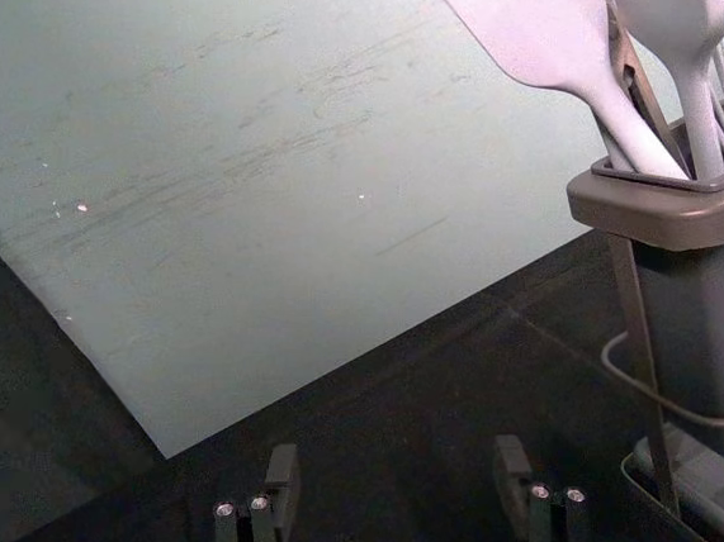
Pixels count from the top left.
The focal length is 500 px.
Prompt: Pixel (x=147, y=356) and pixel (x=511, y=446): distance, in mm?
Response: 613

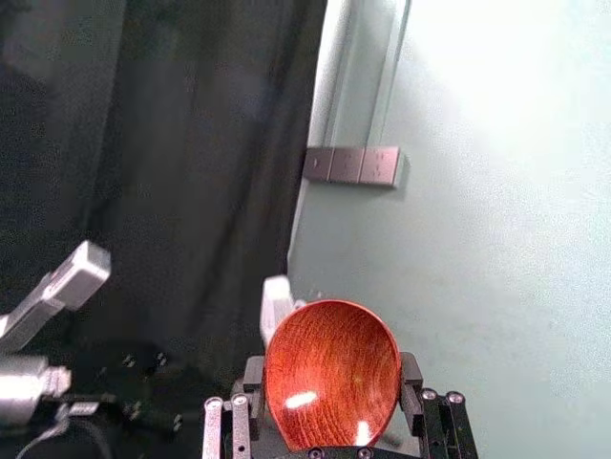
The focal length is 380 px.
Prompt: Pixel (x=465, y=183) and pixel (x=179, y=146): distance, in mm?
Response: 623

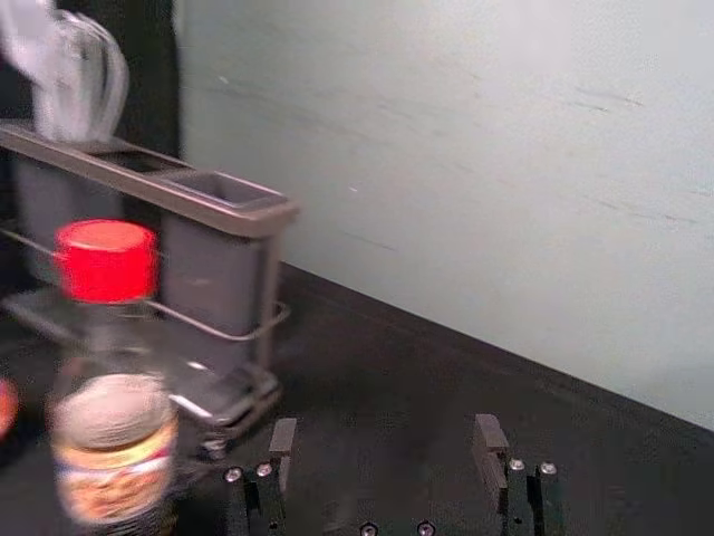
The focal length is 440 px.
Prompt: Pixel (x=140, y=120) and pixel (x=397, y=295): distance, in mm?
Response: 639

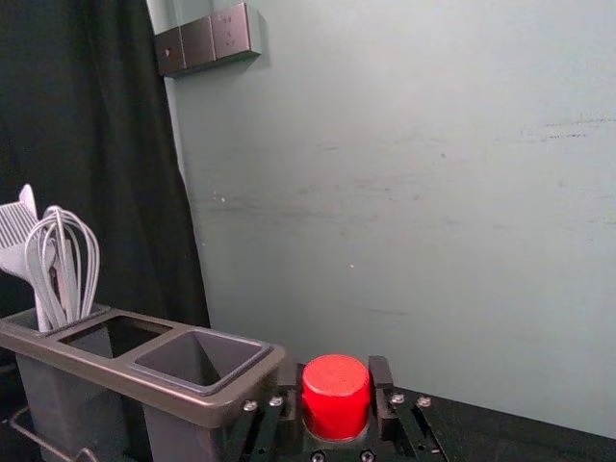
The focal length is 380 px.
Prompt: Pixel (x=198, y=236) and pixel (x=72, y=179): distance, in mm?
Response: 300

